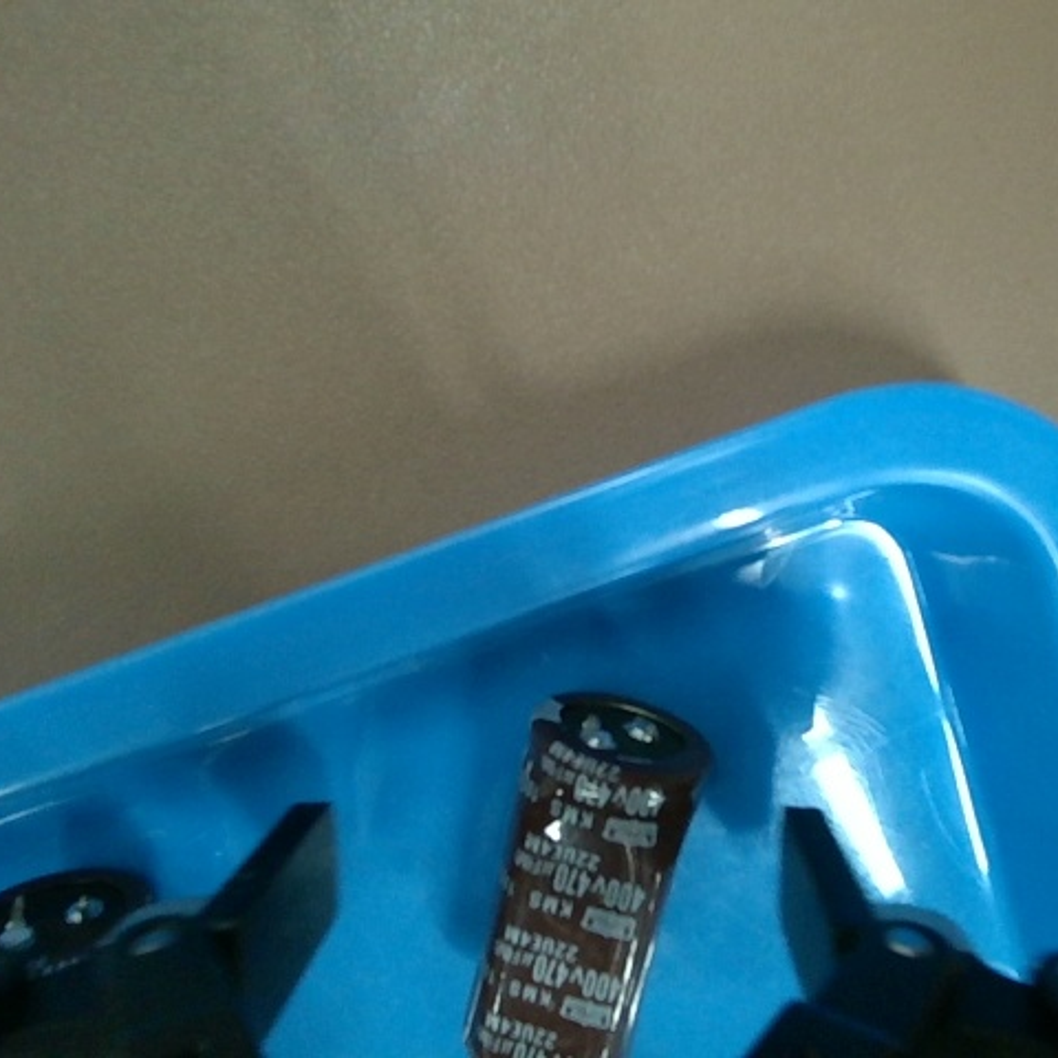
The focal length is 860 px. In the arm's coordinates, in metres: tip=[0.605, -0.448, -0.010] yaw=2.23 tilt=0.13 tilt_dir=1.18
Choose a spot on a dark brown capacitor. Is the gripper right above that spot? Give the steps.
Dark brown capacitor: at (585, 882)
Spot straight below the gripper: (557, 861)
Error right in the picture: about 0.005 m
Error up in the picture: about 0.018 m, ignoring height (the point only appears below the landing spot because of the viewpoint)
Picture right, in the arm's axes = (cos(yaw), sin(yaw)) = (cos(2.23), sin(2.23)) = (-0.612, 0.790)
Picture up, in the arm's axes = (-sin(yaw), cos(yaw)) = (-0.790, -0.612)
Move = error right * picture right + error up * picture up = 0.005 * (-0.612, 0.790) + 0.018 * (-0.790, -0.612) = (-0.017, -0.007) m
New position = tip + move = (0.605, -0.448) + (-0.017, -0.007) = (0.588, -0.455) m
Length of the move = sqrt((-0.017)^2 + (-0.007)^2) = 0.018 m
Lined up (within 0.02 m)? 0.018 < 0.02, so yes
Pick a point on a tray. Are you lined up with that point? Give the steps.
Tray: at (937, 660)
Spot straight below the gripper: (557, 861)
Error right in the picture: about 0.070 m
Error up in the picture: about 0.041 m
Picture right, in the arm's axes = (cos(yaw), sin(yaw)) = (cos(2.23), sin(2.23)) = (-0.612, 0.790)
Picture up, in the arm's axes = (-sin(yaw), cos(yaw)) = (-0.790, -0.612)
Move = error right * picture right + error up * picture up = 0.070 * (-0.612, 0.790) + 0.041 * (-0.790, -0.612) = (-0.075, 0.030) m
New position = tip + move = (0.605, -0.448) + (-0.075, 0.030) = (0.530, -0.418) m
Length of the move = sqrt((-0.075)^2 + 0.030^2) = 0.081 m
Lined up (within 0.02 m)? 0.081 >= 0.02, so no
